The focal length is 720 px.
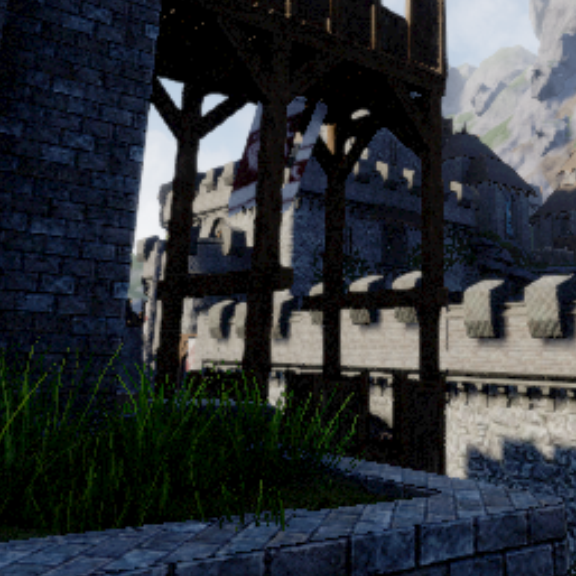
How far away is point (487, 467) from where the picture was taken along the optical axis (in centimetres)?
2945

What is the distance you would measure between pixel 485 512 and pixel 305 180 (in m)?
48.6

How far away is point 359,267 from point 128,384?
20.5m

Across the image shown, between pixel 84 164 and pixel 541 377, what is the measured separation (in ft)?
75.4

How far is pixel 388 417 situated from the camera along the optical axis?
33.6m

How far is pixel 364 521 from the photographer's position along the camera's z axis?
378 cm

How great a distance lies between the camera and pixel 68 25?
296 inches

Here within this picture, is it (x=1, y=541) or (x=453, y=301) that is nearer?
(x=1, y=541)

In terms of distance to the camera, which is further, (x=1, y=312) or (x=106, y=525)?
(x=1, y=312)

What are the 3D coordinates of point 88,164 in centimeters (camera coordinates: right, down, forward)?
(-212, -136, 765)

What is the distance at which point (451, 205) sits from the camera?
6118cm

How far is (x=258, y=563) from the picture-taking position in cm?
319

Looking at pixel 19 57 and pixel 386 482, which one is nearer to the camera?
pixel 386 482

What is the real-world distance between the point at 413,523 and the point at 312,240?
48.9 m

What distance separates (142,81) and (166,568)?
20.4ft

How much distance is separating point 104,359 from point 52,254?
3.93 feet

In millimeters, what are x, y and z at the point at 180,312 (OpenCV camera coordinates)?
(-1945, 317, 13649)

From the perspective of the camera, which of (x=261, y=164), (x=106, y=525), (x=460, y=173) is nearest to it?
(x=106, y=525)

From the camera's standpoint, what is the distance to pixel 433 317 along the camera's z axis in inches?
532

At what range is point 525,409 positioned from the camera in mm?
27883

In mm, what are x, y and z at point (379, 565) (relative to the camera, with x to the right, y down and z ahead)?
(427, 1200, 3578)

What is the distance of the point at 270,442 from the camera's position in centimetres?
519

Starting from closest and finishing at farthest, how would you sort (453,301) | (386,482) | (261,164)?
(386,482) < (261,164) < (453,301)
